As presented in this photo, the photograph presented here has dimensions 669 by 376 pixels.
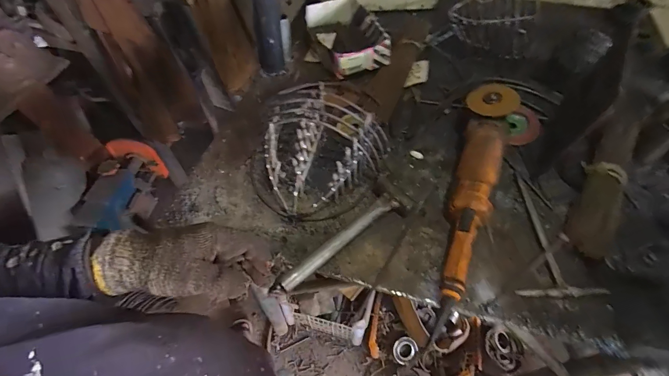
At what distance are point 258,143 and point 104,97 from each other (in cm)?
110.4

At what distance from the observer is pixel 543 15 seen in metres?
0.809

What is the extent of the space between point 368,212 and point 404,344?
0.850m

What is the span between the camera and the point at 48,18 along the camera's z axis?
927 mm

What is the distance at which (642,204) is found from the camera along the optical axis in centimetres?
55.7

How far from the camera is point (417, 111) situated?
2.220 ft

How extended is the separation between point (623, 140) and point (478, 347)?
822 millimetres

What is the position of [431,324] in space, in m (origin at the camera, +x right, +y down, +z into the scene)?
(0.322, 0.452, 1.096)

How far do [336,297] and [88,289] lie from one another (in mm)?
951

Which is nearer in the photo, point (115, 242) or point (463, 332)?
point (115, 242)

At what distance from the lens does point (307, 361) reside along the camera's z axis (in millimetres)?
1211

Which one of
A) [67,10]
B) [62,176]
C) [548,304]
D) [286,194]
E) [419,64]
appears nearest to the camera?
[548,304]

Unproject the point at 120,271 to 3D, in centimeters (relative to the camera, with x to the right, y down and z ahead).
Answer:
(-20.7, 8.1, 31.9)

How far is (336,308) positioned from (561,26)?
106.0 cm

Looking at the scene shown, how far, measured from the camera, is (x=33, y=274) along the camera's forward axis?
0.298 meters

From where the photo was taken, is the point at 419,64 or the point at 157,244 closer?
the point at 157,244

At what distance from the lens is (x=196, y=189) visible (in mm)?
562

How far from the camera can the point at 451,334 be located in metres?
1.092

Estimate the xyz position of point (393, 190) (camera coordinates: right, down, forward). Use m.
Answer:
(0.098, 0.004, 0.547)

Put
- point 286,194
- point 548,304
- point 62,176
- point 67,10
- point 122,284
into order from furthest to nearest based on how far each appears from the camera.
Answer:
1. point 62,176
2. point 67,10
3. point 286,194
4. point 548,304
5. point 122,284

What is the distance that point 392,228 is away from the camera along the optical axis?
531mm

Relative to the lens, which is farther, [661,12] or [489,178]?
[661,12]

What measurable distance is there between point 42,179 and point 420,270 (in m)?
1.177
